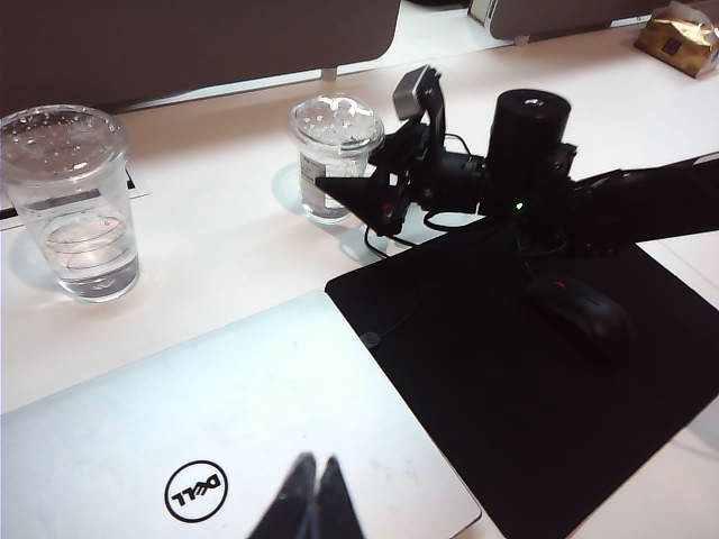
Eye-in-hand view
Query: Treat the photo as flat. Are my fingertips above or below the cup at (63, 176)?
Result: below
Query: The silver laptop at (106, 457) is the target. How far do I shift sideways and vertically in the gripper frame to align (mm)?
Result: left 171, then down 201
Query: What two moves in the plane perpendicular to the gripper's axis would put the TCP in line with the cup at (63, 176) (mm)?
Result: left 199, then down 33
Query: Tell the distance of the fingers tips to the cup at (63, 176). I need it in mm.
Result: 334
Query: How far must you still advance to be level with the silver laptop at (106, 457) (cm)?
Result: 17.7
